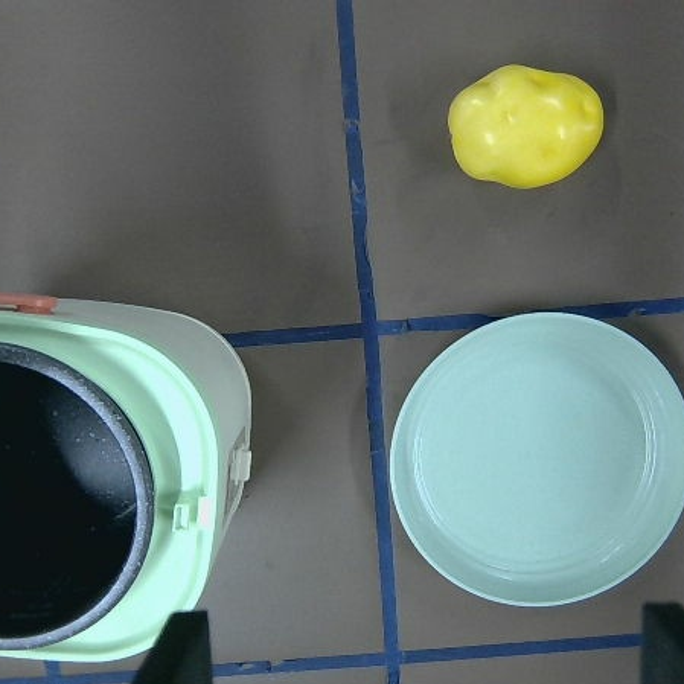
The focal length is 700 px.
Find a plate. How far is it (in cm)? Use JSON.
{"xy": [543, 450], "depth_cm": 48.2}
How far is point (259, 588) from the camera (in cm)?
50.4
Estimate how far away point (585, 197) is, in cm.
46.3
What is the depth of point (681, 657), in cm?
12.9
